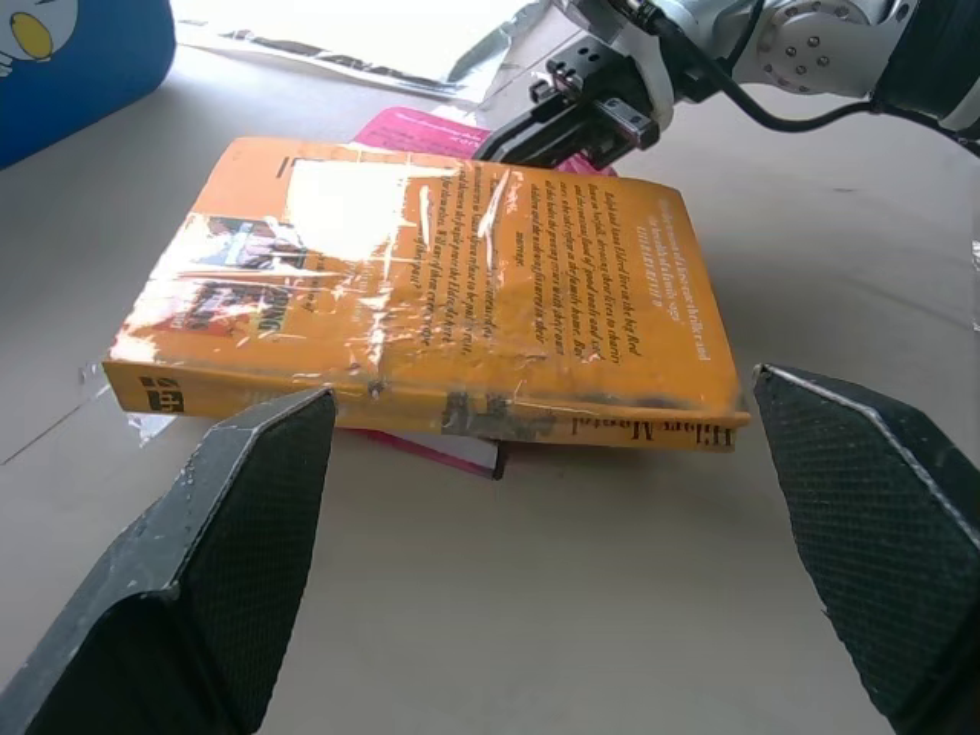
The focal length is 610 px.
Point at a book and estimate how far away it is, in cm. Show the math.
Position in the image: (464, 297)
Edges: (153, 270), (718, 317)
Apparent size = sqrt((718 - 153)^2 + (317 - 270)^2) = 567 px
Physical size: about 20.9 cm
Distance = focal length * physical size / apparent size = 610 * 20.9 / 567 = 22.5 cm
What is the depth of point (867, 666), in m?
0.073
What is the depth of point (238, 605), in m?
0.066
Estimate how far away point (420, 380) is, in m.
0.196
